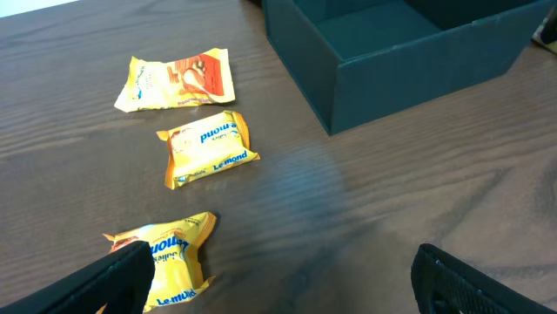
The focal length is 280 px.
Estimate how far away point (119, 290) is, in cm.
7.9
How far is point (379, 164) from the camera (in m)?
0.240
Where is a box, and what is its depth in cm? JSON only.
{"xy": [378, 55], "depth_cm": 20.3}
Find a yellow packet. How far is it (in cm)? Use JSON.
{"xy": [188, 82], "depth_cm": 28.0}
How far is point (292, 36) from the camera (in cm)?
26.7
